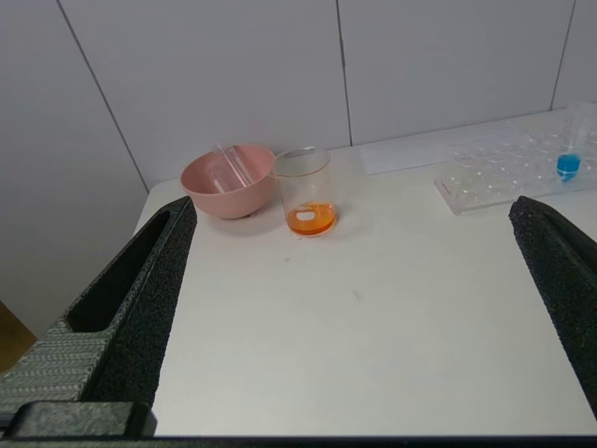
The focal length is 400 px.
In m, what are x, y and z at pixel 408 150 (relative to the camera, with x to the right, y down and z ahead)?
(0.192, -0.127, 0.686)

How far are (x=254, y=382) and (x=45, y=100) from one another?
1.867 feet

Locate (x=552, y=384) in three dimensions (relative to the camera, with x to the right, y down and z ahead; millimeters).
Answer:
(233, 147, 352)

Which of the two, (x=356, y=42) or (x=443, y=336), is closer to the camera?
(x=443, y=336)

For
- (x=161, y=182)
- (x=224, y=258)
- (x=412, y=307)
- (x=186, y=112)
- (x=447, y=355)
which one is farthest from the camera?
(x=161, y=182)

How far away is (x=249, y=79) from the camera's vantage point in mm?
675

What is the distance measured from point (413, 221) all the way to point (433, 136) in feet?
0.773

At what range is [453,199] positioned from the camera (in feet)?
1.856

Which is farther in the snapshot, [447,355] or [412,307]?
[412,307]

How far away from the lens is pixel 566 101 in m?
0.735

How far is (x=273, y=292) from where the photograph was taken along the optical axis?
1.639 feet

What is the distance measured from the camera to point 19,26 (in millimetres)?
594

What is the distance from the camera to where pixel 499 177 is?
585 mm

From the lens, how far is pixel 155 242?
0.100 meters

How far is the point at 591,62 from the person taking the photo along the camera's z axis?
0.690 metres

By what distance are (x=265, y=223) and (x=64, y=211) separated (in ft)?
1.486

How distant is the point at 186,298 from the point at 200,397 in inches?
5.54

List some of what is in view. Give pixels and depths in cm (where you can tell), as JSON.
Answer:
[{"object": "pink bowl", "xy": [221, 198], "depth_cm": 57.3}, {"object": "clear tube rack", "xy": [488, 181]}, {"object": "beaker", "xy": [306, 181]}]
